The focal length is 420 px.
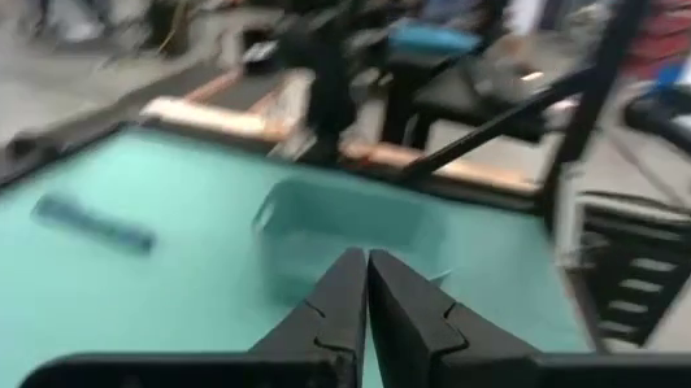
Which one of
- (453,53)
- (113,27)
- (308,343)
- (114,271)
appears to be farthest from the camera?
(113,27)

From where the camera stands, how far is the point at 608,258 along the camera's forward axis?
25.95 inches

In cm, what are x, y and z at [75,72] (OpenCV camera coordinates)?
(-226.6, -102.6, 341.4)

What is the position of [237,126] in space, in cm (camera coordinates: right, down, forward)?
(-21.0, -13.0, 80.2)

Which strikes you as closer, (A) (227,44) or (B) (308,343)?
(B) (308,343)

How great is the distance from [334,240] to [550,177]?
0.34m

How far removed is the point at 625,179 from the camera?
3.23 meters

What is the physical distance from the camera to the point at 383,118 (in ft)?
3.42

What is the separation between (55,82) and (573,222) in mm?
3744

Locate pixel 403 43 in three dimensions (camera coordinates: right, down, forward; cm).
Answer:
(13.2, -34.6, 96.7)

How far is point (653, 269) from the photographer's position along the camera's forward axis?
0.65 meters

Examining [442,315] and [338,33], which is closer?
[442,315]

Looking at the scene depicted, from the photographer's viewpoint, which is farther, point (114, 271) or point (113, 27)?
point (113, 27)

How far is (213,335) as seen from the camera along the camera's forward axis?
1.266 ft

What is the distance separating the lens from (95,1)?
13.019ft

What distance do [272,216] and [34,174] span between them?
0.37 meters

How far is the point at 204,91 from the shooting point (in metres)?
3.46

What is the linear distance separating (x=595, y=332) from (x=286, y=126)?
2.003 ft

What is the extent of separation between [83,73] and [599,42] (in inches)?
153.79

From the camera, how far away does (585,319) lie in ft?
1.58

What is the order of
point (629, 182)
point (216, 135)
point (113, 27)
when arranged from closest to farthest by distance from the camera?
point (216, 135) → point (629, 182) → point (113, 27)

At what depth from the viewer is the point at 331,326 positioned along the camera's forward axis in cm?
6.5

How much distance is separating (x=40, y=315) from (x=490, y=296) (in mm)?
464
